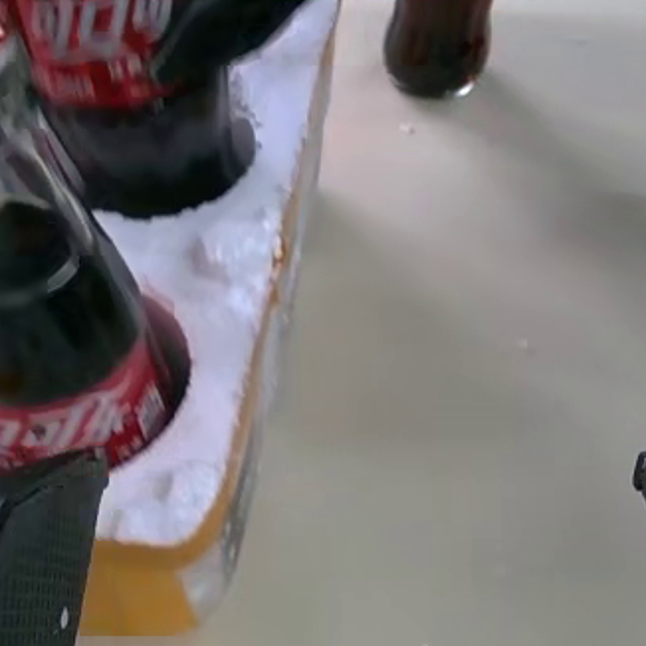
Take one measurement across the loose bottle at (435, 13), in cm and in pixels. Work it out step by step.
Real size: about 4.8 cm
Edge pixels: (393, 8), (491, 21)
Size in pixels = sqrt((491 - 393)^2 + (21 - 8)^2) = 99 px
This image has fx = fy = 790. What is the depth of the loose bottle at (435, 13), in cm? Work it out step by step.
Depth = focal length * real size / size in pixels = 790 * 4.8 / 99 = 38.3 cm
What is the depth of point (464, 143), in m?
0.38
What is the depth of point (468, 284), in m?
0.33
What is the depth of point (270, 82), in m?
0.25
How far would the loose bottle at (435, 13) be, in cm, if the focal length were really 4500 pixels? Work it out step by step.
Depth = focal length * real size / size in pixels = 4500 * 4.8 / 99 = 218.2 cm
